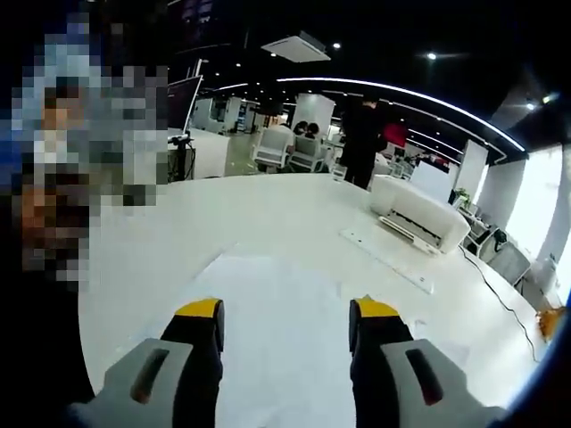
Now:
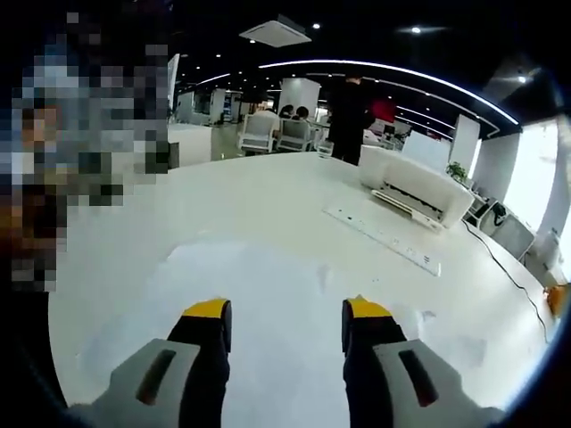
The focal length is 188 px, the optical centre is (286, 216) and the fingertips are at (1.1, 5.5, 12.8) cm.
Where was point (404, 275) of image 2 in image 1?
[402, 291]
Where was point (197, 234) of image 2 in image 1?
[223, 246]
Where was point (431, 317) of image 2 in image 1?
[422, 325]
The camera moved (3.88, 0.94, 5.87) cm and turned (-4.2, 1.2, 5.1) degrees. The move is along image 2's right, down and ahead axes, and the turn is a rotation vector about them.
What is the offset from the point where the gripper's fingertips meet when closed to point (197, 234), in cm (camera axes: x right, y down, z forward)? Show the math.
Same point in image 1: (223, 246)
Lens distortion: too large to triangulate
Depth ≈ 28.1 cm
Right of the camera ≈ -14.4 cm
Down from the camera ≈ 2.9 cm
Offset = (right, down, depth) − fingertips = (-14.4, 2.9, 28.1) − (1.1, 5.5, 12.8) = (-15.5, -2.6, 15.3) cm
Is that point where the fingertips would close? no
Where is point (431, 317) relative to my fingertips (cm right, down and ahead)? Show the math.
Same point in image 1: (422, 325)
Lens distortion: too large to triangulate
Depth ≈ 17.8 cm
Right of the camera ≈ 20.8 cm
Down from the camera ≈ 14.5 cm
Offset = (right, down, depth) − fingertips = (20.8, 14.5, 17.8) − (1.1, 5.5, 12.8) = (19.7, 9.0, 5.0) cm
Is that point where the fingertips would close? no
